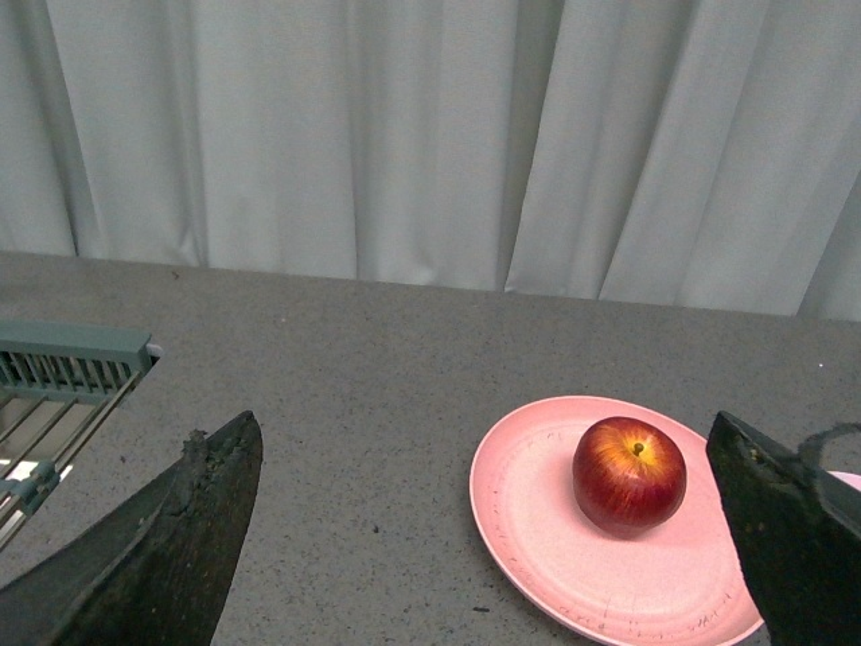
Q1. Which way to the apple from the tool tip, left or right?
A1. Right.

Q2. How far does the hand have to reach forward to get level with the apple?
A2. 196 millimetres.

